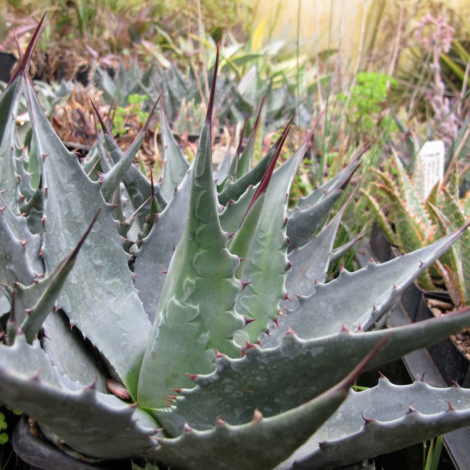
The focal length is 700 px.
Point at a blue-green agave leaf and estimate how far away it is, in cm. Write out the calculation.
Pixel: (194, 291)
Edges: (161, 406), (215, 68)
Span in the image = sqrt((215 - 161)**2 + (406 - 68)**2) = 342 px
Actual span ~ 21.4 cm
Depth = focal length * actual span / span in the image = 700 * 21.4 / 342 = 43.8 cm
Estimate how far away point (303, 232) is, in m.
0.567
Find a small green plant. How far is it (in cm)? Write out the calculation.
Pixel: (368, 100)
Edges: (362, 128), (374, 72)
Span in the image = sqrt((374 - 362)**2 + (128 - 72)**2) = 57 px
Actual span ~ 8.9 cm
Depth = focal length * actual span / span in the image = 700 * 8.9 / 57 = 109.3 cm
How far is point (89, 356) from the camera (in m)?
0.477
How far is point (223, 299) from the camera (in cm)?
43.7
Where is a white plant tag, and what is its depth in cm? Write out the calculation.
Pixel: (430, 165)
Edges: (424, 198), (434, 140)
Span in the image = sqrt((434 - 424)**2 + (198 - 140)**2) = 59 px
Actual span ~ 7.3 cm
Depth = focal length * actual span / span in the image = 700 * 7.3 / 59 = 86.6 cm
